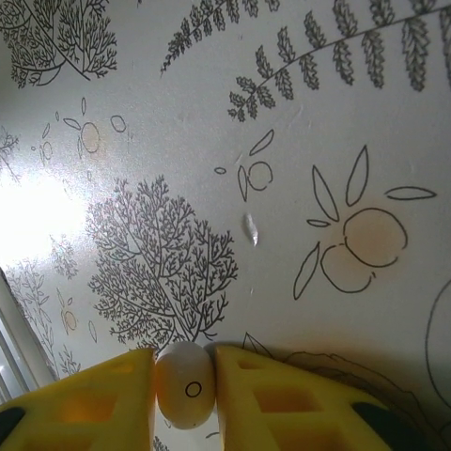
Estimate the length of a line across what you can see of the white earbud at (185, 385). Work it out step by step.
Real size: about 2.2 cm
Edges: (185, 341), (185, 429)
Size in the image = 429 - 341 = 88 px
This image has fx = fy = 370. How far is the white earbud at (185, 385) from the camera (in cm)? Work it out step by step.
Distance = focal length * real size / size in the image = 370 * 2.2 / 88 = 9.3 cm
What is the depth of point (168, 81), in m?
0.087
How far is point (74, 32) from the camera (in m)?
0.105
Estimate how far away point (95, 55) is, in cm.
10.1
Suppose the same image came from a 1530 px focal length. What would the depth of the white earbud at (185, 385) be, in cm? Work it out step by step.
Distance = focal length * real size / size in the image = 1530 * 2.2 / 88 = 38.3 cm
